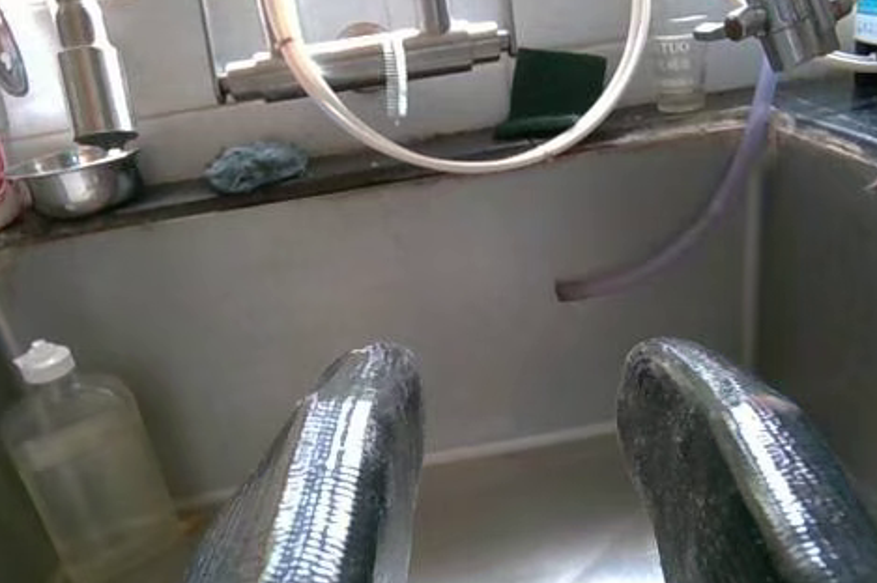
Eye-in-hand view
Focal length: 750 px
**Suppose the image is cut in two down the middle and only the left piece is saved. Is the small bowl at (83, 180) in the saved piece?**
yes

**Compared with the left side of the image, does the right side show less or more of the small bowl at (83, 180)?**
less

